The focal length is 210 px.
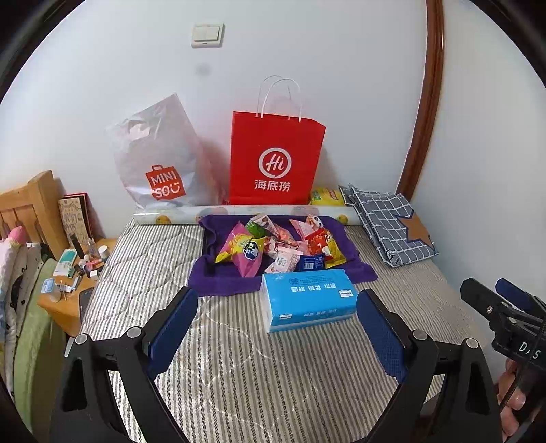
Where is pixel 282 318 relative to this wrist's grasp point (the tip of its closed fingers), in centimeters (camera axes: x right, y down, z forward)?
(0.8, 9.1, 15.5)

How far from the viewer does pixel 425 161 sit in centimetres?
64.9

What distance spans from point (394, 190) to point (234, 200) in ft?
2.200

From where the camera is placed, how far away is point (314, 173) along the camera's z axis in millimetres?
547

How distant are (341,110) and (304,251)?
0.475 meters

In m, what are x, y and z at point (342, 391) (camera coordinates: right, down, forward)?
(0.097, 0.238, 0.235)

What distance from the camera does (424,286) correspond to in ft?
1.436

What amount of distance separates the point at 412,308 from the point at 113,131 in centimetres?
80.6

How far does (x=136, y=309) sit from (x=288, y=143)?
0.494m

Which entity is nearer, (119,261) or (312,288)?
(312,288)

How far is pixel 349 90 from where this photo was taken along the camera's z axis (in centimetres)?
53.3

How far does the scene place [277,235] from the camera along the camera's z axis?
1.519 ft

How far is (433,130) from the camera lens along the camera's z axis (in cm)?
57.1

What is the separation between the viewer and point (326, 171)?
0.696 metres

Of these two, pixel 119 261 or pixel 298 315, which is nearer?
pixel 298 315

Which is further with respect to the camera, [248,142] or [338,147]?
[338,147]

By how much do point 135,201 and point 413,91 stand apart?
1.008 meters

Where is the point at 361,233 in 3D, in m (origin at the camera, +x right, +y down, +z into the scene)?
(0.252, 0.006, 0.597)

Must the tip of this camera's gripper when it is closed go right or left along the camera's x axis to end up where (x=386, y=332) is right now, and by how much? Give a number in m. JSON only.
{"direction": "right", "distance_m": 0.047}

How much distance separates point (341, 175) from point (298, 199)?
0.238 m

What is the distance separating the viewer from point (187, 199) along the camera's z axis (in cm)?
49.1

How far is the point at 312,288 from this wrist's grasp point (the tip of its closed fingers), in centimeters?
21.1

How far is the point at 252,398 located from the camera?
0.217 m

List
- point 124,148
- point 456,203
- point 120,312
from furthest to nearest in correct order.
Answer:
point 456,203 → point 124,148 → point 120,312

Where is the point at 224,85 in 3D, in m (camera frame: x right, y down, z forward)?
(-0.150, -0.413, 0.471)

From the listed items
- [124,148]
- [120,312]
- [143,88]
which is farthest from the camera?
[143,88]

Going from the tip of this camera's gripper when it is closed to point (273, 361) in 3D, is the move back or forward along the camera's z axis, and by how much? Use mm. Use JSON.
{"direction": "forward", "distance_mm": 140}
